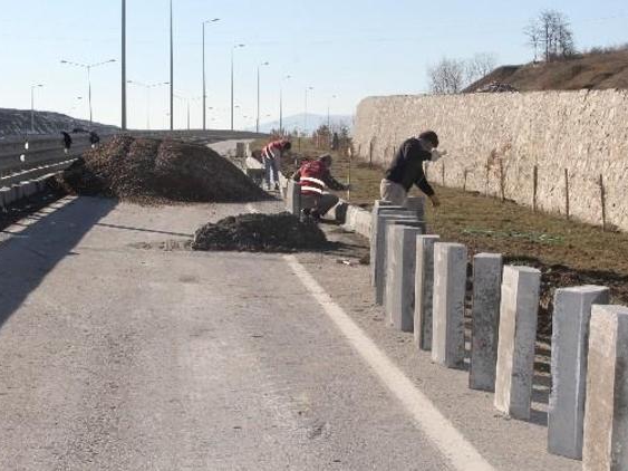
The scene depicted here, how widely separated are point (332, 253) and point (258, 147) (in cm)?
5599

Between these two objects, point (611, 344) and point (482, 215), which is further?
point (482, 215)

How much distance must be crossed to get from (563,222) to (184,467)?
656 inches

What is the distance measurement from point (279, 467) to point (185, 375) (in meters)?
1.98

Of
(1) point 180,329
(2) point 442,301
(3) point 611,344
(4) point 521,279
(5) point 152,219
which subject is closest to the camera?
(3) point 611,344

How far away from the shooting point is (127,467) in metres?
4.92

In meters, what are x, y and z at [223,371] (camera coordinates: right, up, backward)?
(-0.58, -0.87, -6.95)

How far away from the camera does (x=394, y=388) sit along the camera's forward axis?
648 centimetres

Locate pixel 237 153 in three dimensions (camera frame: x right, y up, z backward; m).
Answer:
(-4.00, 4.26, -56.02)

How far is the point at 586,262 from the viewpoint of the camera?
13.3 metres

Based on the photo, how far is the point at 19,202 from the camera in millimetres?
20848

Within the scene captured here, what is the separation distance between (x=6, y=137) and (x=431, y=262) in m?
14.8

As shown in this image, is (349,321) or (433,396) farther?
(349,321)

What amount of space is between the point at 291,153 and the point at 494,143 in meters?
26.6

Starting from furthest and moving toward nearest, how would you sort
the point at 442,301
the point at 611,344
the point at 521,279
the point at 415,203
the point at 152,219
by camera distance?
the point at 152,219 → the point at 415,203 → the point at 442,301 → the point at 521,279 → the point at 611,344

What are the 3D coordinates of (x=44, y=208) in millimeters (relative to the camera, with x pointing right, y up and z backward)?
(-5092, 516, -20427)

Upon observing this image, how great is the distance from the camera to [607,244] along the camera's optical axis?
52.8 ft

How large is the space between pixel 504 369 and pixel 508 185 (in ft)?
73.2

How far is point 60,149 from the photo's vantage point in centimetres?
2848

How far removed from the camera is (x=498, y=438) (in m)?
5.42

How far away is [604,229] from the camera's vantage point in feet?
63.3

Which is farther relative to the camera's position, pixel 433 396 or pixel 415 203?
pixel 415 203

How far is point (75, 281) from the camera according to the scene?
10992 millimetres
